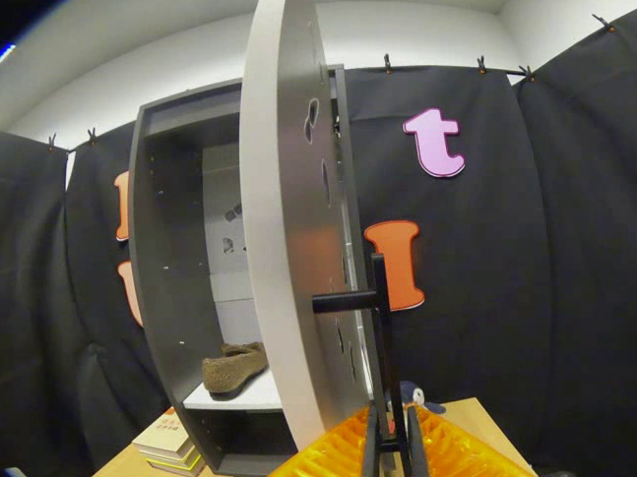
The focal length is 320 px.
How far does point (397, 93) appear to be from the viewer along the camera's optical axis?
0.974 meters

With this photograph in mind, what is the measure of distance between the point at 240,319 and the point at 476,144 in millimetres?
909

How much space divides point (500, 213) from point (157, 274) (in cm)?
92.4

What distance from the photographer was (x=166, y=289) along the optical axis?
549 mm

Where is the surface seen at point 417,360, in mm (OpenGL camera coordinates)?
(293, -425, -880)

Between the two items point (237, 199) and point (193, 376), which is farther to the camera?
point (237, 199)

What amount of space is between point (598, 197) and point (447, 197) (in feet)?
1.511

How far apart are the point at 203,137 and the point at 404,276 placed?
69.2cm

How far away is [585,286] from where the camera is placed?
0.692 meters

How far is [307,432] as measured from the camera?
0.382 feet

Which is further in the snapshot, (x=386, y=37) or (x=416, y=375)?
(x=386, y=37)

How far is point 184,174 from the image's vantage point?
27.02 inches

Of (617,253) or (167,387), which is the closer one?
(167,387)

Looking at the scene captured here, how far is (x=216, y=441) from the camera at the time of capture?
0.518 metres

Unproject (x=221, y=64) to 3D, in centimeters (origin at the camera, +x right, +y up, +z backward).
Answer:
(-45.8, 85.4, -114.7)

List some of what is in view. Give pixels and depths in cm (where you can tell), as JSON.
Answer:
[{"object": "door handle", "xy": [387, 339]}, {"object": "shoe cabinet", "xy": [163, 232], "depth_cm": 57.5}, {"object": "cabinet door", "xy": [283, 203]}, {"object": "white shelf", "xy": [247, 400], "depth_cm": 47.4}]

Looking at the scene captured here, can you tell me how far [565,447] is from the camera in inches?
24.71

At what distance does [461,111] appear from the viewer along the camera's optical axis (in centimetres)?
93.2
